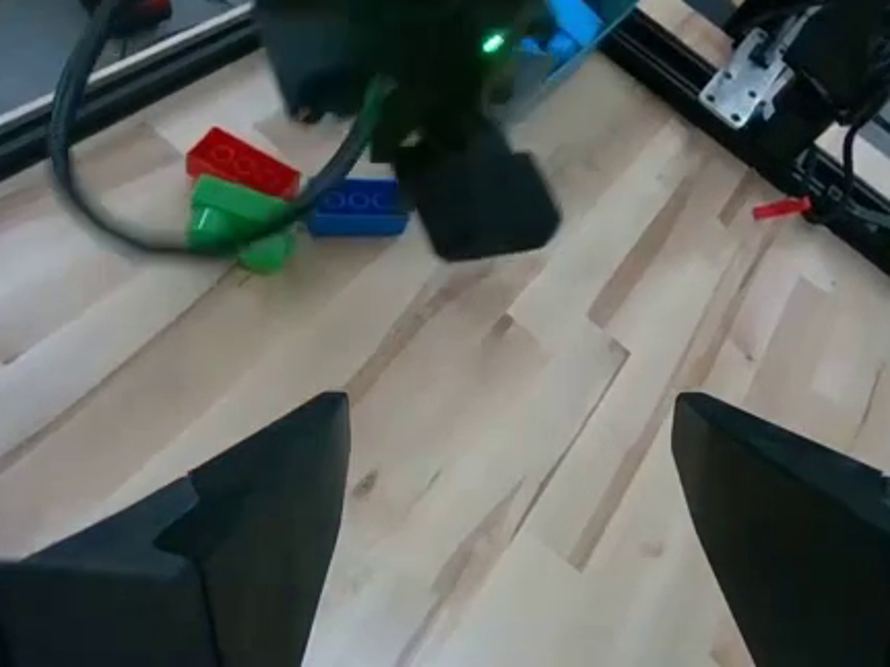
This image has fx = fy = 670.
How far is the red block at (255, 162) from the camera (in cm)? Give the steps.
Actual size ≈ 6.7 cm
Endpoints: (190, 150), (297, 171)
Size in pixels = sqrt((297 - 190)^2 + (171 - 150)^2) = 109 px
Distance from the camera = focal length * actual size / size in pixels = 670 * 6.7 / 109 = 41.2 cm
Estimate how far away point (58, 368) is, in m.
0.351
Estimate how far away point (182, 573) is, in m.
0.056
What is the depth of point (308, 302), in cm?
41.7
